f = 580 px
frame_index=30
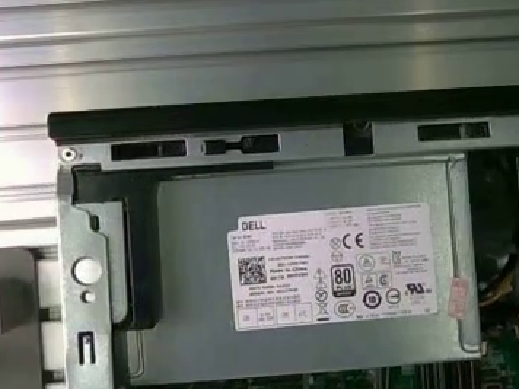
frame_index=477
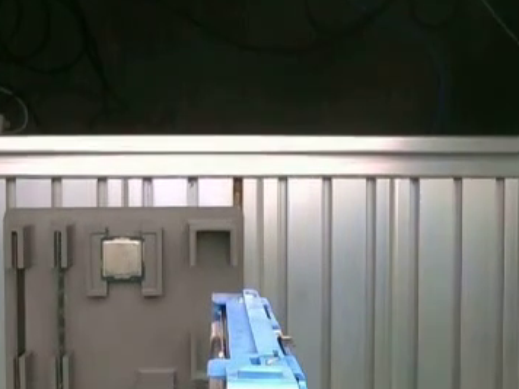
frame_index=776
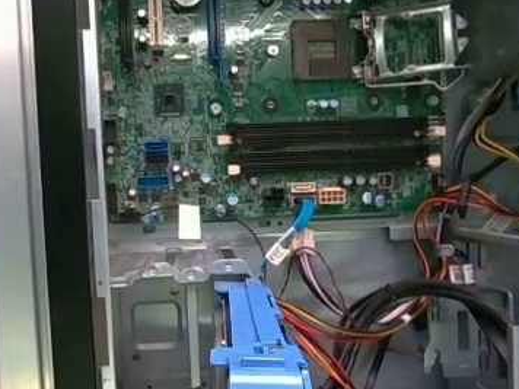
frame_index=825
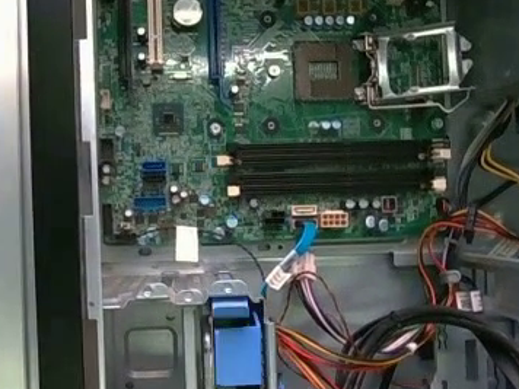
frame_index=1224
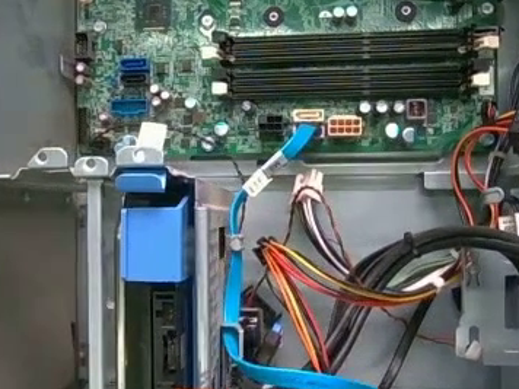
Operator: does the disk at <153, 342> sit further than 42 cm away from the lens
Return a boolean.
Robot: False
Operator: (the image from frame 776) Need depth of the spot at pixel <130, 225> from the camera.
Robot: 40.6 cm.
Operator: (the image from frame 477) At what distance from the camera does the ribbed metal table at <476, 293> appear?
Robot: 53.5 cm.
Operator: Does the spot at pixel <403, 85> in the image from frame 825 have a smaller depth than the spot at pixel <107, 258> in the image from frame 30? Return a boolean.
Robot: False
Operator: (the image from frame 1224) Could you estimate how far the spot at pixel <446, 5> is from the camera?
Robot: 33.5 cm.
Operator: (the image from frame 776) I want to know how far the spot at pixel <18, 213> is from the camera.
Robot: 41.3 cm.
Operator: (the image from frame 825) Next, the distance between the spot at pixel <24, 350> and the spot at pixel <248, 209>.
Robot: 19.0 cm.
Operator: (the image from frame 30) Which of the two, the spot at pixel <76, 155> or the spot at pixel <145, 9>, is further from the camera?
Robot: The spot at pixel <145, 9>.
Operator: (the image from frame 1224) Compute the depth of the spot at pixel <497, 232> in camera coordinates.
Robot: 26.1 cm.
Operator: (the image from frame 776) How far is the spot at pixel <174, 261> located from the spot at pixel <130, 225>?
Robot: 10.8 cm.
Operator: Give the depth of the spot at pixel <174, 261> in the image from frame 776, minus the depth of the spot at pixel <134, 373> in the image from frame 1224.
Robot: 10.6 cm.
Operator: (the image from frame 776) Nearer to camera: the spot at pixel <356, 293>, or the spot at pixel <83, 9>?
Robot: The spot at pixel <83, 9>.
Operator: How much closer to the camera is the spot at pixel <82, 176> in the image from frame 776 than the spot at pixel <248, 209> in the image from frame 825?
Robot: 15.0 cm.
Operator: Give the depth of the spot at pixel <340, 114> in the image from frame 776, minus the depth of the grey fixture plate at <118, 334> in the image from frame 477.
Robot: -6.5 cm.
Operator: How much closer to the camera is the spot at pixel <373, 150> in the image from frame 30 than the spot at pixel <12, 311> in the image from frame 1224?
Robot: 4.9 cm.
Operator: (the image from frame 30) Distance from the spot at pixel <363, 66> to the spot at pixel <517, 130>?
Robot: 18.1 cm.
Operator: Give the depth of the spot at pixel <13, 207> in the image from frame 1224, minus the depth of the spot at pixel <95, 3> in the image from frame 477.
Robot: -102.8 cm.
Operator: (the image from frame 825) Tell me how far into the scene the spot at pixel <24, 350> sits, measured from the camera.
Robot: 39.6 cm.
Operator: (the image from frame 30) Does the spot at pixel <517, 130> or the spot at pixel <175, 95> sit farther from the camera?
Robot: The spot at pixel <175, 95>.
